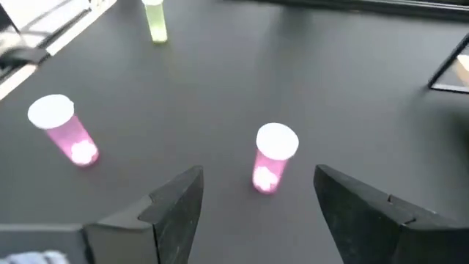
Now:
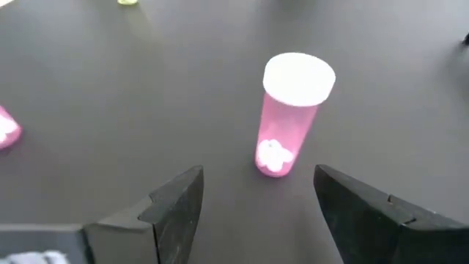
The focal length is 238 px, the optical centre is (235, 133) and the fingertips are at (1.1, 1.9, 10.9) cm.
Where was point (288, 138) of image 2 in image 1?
[274, 167]
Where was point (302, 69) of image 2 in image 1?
[279, 136]
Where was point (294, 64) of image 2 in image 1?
[275, 132]
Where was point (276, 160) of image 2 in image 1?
[266, 182]
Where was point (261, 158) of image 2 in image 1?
[255, 180]
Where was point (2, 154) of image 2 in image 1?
[87, 170]
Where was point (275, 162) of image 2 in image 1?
[265, 183]
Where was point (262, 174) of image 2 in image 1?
[256, 191]
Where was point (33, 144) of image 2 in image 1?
[107, 162]
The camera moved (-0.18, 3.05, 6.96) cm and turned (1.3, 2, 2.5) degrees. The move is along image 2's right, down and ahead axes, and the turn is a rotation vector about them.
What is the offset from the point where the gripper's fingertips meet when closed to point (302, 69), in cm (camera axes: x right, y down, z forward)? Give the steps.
Match in image 1: (279, 136)
Lens distortion: small
Corrected for the turn = (279, 136) rotated by (-1.3, -2, -2.5) degrees = (271, 140)
Disparity in y = 140 - 69 = 71 px
Pixels from centre = 140 - 133 = 7 px
Depth = (focal length · move down - pixels from centre · move ahead) / disparity = (238 · 3.05 - 7 · 6.96) / 71 = (725.9 - 48.72) / 71 = 677.18 / 71 = 9.5 cm
Right of the camera = (x - centre x) · depth / focal length = (302 - 235) · 9.5 / 238 = 2.7 cm
Down from the camera = (y - centre y) · depth / focal length = (69 - 133) · 9.5 / 238 = -2.6 cm
From the fingertips = (right, down, depth) - fingertips = (2.7, -2.6, 9.5) - (1.1, 1.9, 10.9) = (1.6, -4.5, -1.4) cm
Between the fingers? no
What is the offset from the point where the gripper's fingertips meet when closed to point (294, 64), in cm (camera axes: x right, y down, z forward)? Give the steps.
Match in image 1: (275, 132)
Lens distortion: small
Corrected for the turn = (275, 132) rotated by (-1.3, -2, -2.5) degrees = (267, 136)
Disparity in y = 136 - 64 = 72 px
Pixels from centre = 136 - 133 = 3 px
Depth = (focal length · move down - pixels from centre · move ahead) / disparity = (238 · 3.05 - 3 · 6.96) / 72 = (725.9 - 20.88) / 72 = 705.02 / 72 = 9.8 cm
Right of the camera = (x - centre x) · depth / focal length = (294 - 235) · 9.8 / 238 = 2.4 cm
Down from the camera = (y - centre y) · depth / focal length = (64 - 133) · 9.8 / 238 = -2.8 cm
From the fingertips = (right, down, depth) - fingertips = (2.4, -2.8, 9.8) - (1.1, 1.9, 10.9) = (1.3, -4.7, -1.1) cm
Between the fingers? no
